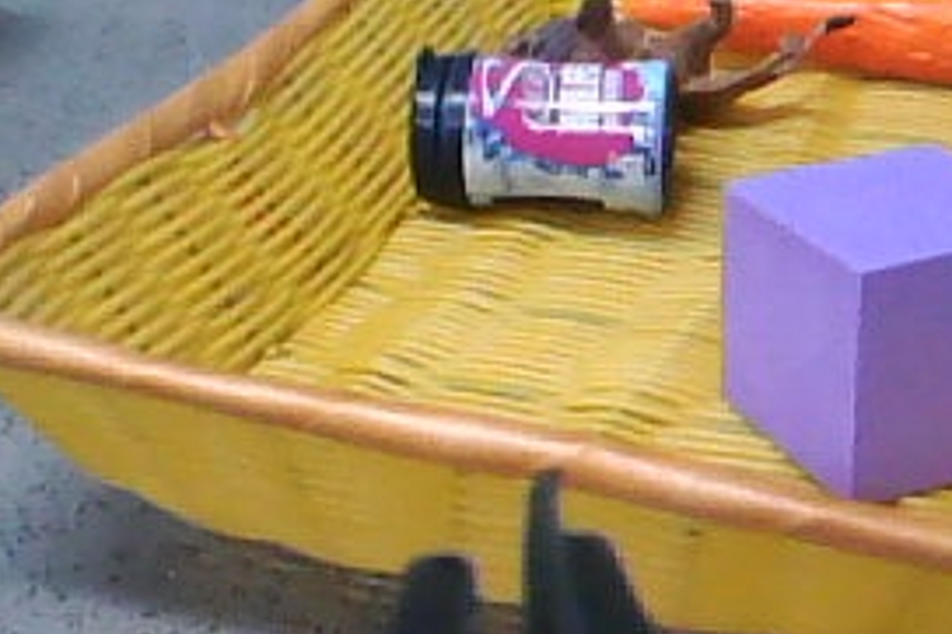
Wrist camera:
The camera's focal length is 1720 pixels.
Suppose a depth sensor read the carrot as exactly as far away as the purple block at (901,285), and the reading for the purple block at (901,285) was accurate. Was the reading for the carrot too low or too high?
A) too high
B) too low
B) too low
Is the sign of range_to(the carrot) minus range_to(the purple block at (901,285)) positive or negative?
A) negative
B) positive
B) positive
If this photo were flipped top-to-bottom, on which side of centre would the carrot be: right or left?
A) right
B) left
A) right
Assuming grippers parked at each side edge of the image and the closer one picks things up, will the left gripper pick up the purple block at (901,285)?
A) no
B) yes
A) no
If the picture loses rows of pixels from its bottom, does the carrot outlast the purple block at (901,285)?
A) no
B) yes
B) yes
